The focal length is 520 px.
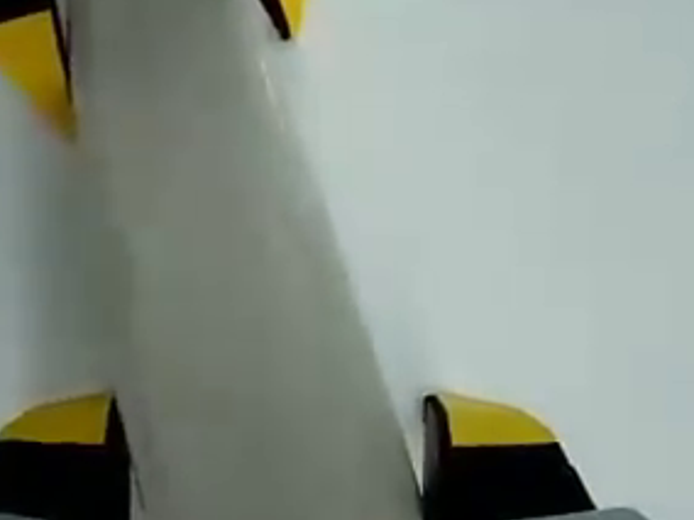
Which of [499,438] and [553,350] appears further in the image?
[553,350]

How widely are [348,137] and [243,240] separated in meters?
0.056

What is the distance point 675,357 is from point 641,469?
38mm

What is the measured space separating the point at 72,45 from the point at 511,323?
5.99 inches

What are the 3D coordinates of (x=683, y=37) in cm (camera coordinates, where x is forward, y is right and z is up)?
(19.3, 16.6, 9.5)

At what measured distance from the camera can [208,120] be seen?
0.401 feet

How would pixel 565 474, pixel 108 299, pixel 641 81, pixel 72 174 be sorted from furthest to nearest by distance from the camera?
1. pixel 641 81
2. pixel 72 174
3. pixel 108 299
4. pixel 565 474

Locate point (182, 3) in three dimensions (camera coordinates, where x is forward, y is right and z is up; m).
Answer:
(0.133, -0.048, 0.075)

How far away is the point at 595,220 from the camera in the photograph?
0.509 feet

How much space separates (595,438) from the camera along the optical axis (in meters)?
0.135

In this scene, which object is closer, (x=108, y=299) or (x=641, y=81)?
(x=108, y=299)

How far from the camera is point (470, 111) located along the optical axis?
0.161 m

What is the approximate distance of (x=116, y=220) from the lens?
0.364 feet

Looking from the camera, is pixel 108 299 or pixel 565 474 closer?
pixel 565 474

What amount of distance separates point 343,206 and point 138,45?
74 millimetres

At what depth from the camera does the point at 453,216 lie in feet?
0.491

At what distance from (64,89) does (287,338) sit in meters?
0.091

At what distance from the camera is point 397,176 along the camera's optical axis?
5.94 inches

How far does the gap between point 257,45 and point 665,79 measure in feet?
0.559

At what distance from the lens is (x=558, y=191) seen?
157 mm

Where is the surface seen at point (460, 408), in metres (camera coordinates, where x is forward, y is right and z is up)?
(0.109, 0.025, -0.033)

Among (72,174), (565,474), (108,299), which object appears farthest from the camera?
(72,174)

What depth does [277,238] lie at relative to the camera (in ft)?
0.377
